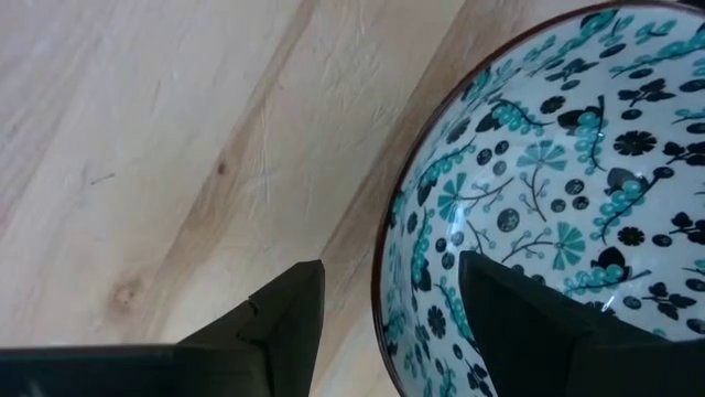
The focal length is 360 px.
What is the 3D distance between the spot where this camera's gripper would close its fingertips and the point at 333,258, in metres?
0.036

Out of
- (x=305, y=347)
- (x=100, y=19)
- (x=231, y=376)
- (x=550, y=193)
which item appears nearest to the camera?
(x=231, y=376)

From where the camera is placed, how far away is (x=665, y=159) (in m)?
0.126

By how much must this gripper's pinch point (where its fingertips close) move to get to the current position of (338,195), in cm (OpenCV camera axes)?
(-1.7, -2.1, 2.7)

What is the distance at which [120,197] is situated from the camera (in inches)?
4.76

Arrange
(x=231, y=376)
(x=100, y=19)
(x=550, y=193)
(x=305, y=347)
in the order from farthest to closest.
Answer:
(x=550, y=193) → (x=100, y=19) → (x=305, y=347) → (x=231, y=376)

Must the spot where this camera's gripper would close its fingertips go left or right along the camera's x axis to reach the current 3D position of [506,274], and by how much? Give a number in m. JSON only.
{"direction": "right", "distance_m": 0.027}

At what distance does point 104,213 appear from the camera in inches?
4.75

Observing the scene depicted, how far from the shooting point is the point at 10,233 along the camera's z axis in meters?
0.116

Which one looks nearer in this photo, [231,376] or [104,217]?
[231,376]

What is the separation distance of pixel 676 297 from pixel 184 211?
17.7 cm

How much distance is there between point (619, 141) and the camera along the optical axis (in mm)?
131

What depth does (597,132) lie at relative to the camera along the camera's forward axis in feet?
0.435

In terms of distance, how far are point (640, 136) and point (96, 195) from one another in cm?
19.2

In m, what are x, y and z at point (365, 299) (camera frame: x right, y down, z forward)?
(0.004, 0.040, 0.146)

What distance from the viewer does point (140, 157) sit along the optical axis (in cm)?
12.0

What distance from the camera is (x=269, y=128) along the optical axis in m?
0.127

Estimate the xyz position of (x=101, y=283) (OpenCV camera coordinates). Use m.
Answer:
(-0.090, 0.029, 0.125)

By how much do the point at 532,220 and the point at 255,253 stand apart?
11.1 centimetres

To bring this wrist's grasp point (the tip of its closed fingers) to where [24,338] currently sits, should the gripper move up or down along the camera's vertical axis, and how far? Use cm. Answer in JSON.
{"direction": "down", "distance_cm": 2.8}

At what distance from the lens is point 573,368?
0.188 feet

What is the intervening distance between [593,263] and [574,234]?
13 millimetres

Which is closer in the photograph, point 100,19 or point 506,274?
point 506,274

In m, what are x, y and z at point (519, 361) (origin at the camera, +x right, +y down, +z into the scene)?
(0.034, 0.033, 0.073)

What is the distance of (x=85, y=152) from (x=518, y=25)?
16.4cm

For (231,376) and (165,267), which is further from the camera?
(165,267)

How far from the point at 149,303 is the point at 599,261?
0.568 feet
